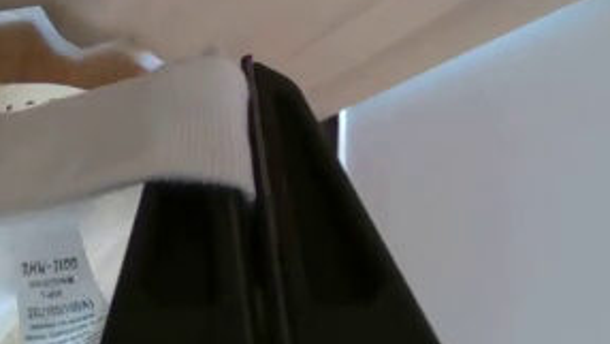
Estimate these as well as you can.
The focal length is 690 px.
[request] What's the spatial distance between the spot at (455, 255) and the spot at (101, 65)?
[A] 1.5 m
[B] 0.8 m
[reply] [B] 0.8 m
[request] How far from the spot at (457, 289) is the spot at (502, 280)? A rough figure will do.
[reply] 0.1 m.
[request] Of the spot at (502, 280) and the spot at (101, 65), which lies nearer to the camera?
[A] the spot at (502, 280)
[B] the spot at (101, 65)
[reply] [A] the spot at (502, 280)
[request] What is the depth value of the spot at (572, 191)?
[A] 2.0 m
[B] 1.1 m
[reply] [B] 1.1 m
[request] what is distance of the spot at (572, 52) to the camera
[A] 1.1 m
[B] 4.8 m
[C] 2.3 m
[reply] [A] 1.1 m
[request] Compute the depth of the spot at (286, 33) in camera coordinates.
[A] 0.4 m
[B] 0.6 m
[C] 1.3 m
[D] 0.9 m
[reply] [C] 1.3 m
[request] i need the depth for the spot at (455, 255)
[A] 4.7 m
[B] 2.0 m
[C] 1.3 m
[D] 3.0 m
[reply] [C] 1.3 m
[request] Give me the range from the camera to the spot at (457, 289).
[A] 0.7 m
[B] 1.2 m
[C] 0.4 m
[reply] [B] 1.2 m
